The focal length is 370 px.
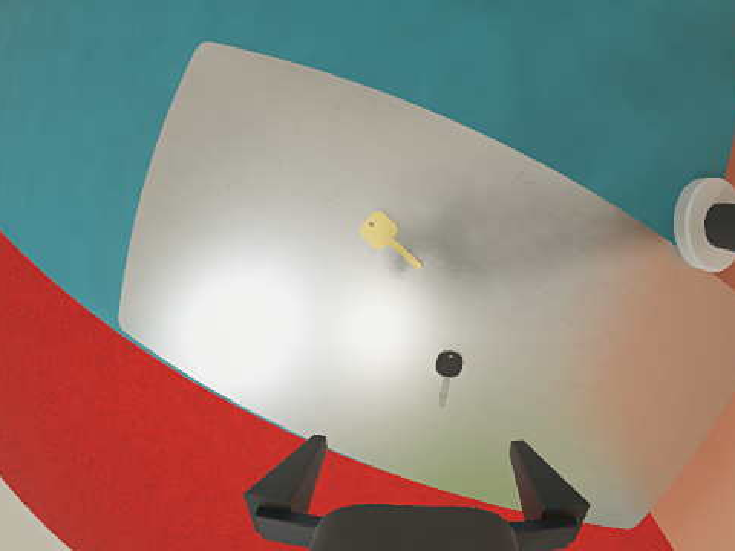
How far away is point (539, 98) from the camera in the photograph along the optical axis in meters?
0.250

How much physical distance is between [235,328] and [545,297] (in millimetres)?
280

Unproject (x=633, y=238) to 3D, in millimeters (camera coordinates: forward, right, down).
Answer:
(255, 227, -33)

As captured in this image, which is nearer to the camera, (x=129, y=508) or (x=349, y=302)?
(x=349, y=302)

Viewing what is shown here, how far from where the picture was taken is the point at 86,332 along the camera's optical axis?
1483 mm

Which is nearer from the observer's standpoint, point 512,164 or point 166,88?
point 512,164

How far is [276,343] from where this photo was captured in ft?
1.066

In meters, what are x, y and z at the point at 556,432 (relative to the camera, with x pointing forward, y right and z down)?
(0.298, 0.179, 0.154)

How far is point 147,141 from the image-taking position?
0.314m

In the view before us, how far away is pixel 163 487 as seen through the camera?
1601 mm

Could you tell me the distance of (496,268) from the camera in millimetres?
281

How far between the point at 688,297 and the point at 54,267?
741mm

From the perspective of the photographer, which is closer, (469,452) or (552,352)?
(552,352)

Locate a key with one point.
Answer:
(447, 371)

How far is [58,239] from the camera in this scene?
0.360 m

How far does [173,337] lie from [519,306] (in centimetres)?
33.9

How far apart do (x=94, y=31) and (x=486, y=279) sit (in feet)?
1.821

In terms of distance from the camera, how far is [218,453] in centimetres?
145.3
